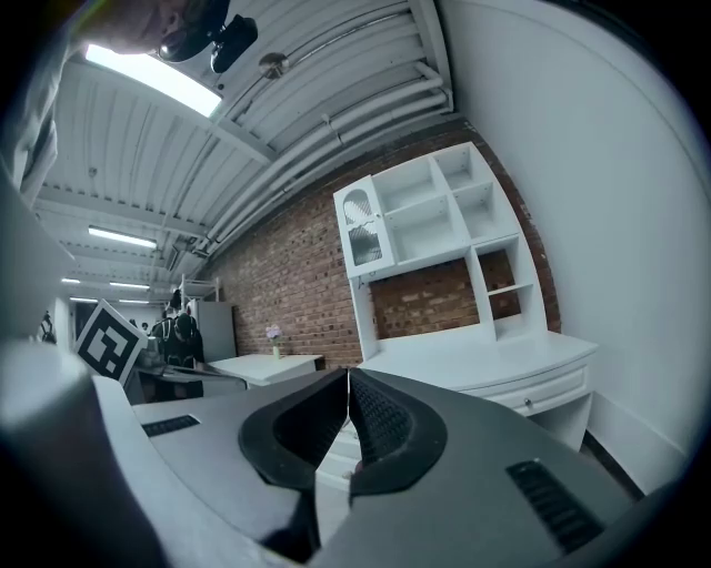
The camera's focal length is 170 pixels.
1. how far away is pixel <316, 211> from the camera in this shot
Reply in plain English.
Roughly 1.61 m.
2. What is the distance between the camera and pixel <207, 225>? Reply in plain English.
I'd say 2.22 m.
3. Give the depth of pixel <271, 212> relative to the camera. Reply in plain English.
It's roughly 1.96 m from the lens.
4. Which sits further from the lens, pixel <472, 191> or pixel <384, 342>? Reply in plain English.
It would be pixel <384, 342>.
